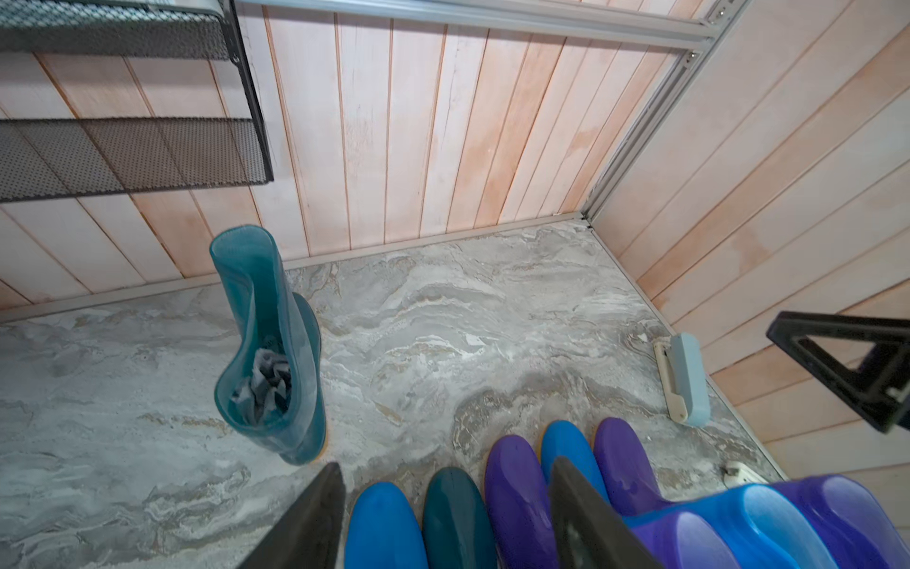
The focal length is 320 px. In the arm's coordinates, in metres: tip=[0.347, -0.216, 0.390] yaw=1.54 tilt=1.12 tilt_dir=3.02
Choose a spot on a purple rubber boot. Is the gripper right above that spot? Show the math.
Purple rubber boot: at (513, 481)
Spot straight below the gripper: (390, 528)
Gap right in the picture ≈ 0.153 m
Gap up in the picture ≈ 0.047 m
Picture right, in the arm's axes = (cos(yaw), sin(yaw)) = (cos(1.54), sin(1.54)) = (0.031, 1.000)
Picture up, in the arm's axes = (-sin(yaw), cos(yaw)) = (-1.000, 0.031)
Move = gap right × picture right + gap up × picture up = 0.153 × (0.031, 1.000) + 0.047 × (-1.000, 0.031) = (-0.042, 0.154) m
New position = tip + move = (0.347, -0.216) + (-0.042, 0.154) = (0.305, -0.062) m
Distance to move = √((-0.042)² + 0.154²) = 0.160 m
Lined up (within 0.02 m)? 0.160 ≥ 0.02, so no
